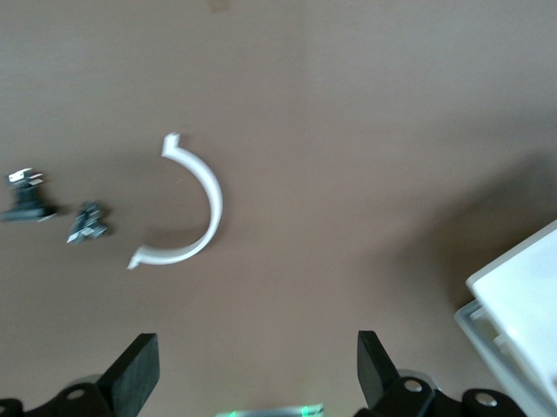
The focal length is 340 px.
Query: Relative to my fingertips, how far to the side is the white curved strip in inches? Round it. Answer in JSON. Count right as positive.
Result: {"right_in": -7}
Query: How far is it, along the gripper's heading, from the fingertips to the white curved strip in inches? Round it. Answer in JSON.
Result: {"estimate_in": 12}
